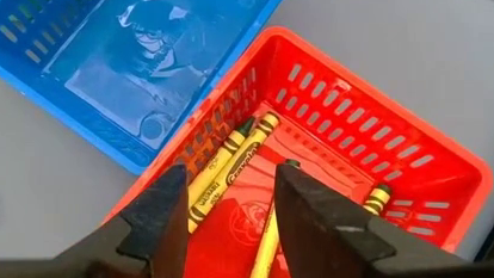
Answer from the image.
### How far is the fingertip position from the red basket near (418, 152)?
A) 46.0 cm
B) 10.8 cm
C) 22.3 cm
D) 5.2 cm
B

